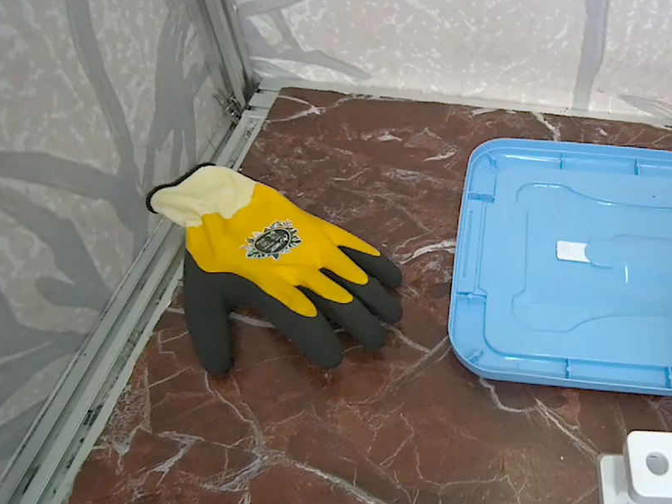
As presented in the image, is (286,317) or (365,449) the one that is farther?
(286,317)

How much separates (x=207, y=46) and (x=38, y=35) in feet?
0.67

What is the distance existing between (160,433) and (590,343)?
302 millimetres

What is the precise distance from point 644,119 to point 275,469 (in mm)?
498

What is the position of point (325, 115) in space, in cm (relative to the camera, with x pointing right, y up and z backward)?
(-0.5, 13.3, -61.7)

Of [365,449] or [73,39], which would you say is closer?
[365,449]

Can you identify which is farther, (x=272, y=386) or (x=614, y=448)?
(x=272, y=386)

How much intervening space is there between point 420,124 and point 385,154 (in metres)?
0.06

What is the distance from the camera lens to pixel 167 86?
2.021 feet

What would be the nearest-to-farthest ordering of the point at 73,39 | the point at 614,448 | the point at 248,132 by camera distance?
the point at 614,448
the point at 73,39
the point at 248,132

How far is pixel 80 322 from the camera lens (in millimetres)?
541

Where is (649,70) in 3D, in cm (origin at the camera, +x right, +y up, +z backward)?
(33.6, 18.7, -54.3)

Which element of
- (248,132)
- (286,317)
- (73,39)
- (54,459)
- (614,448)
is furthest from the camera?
(248,132)

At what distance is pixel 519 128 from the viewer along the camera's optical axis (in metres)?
0.57

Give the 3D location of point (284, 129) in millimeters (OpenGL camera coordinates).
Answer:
(-44, 115, -608)

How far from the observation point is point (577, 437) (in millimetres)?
360

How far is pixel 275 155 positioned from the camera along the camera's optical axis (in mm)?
588

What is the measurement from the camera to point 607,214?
0.47m

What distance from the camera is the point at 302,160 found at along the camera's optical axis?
0.58 meters

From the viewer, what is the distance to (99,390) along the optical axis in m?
0.47

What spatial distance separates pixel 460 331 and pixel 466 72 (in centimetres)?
31.8

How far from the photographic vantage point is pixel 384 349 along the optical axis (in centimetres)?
43.1

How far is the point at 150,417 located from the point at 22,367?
0.12 meters
